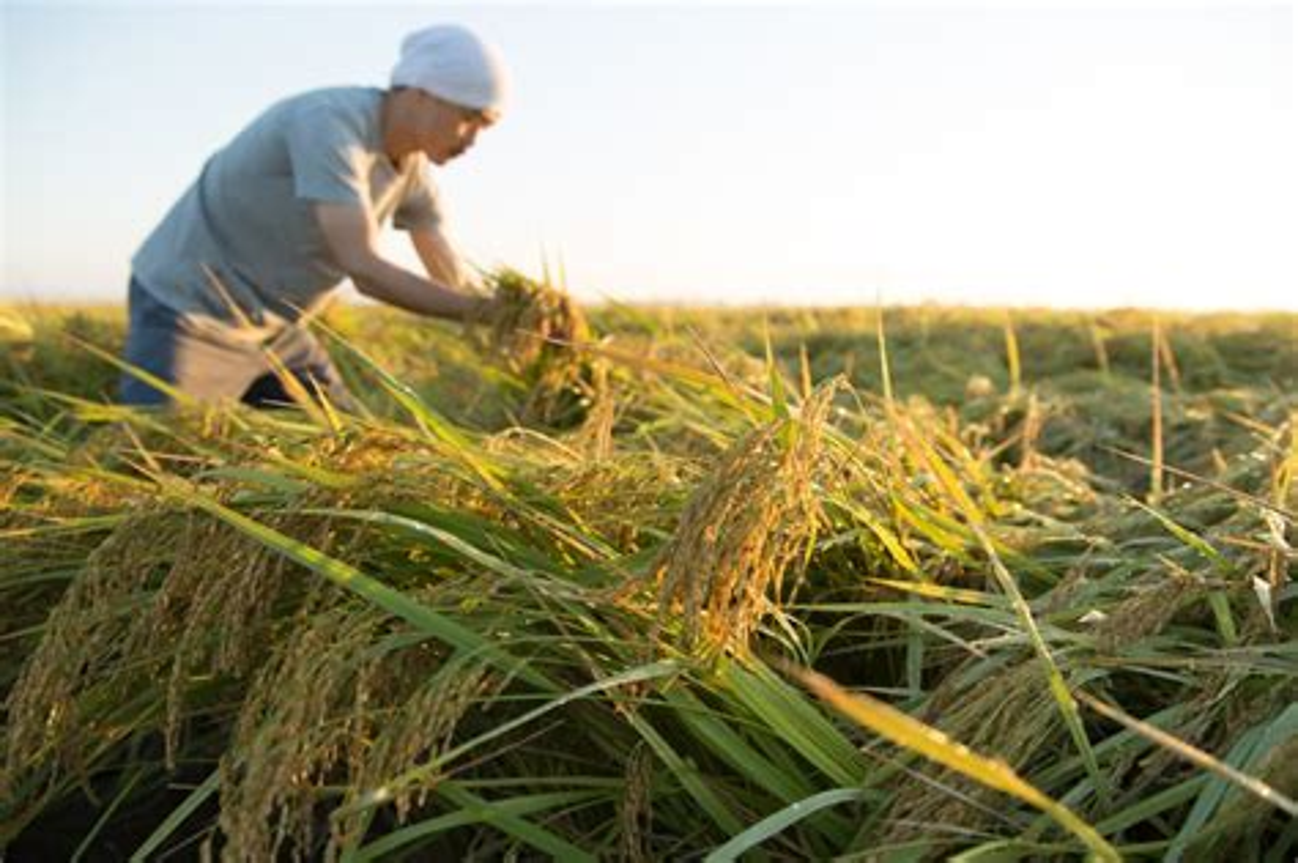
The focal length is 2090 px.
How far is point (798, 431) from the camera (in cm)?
217.8
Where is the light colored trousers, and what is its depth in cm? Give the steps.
Position in the image: (217, 360)
Edge pixels: (127, 343), (346, 387)
Apparent size = √((346 − 127)² + (387 − 343)²) = 223 px
True size ≈ 42.1 cm
Depth = focal length × true size ÷ apparent size = 2090 × 42.1 ÷ 223 = 394.6 cm
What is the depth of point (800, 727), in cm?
225.0
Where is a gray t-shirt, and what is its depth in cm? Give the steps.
Position in the image: (277, 215)
Edge pixels: (160, 299), (382, 138)
Apparent size = √((382 − 160)² + (299 − 138)²) = 274 px
True size ≈ 51.3 cm
Depth = focal length × true size ÷ apparent size = 2090 × 51.3 ÷ 274 = 391.3 cm
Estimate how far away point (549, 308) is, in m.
3.626
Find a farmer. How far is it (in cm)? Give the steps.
Position in the image: (310, 228)
Edge pixels: (124, 401), (497, 53)
Apparent size = √((497 − 124)² + (401 − 53)²) = 510 px
True size ≈ 94.9 cm
Depth = focal length × true size ÷ apparent size = 2090 × 94.9 ÷ 510 = 388.9 cm
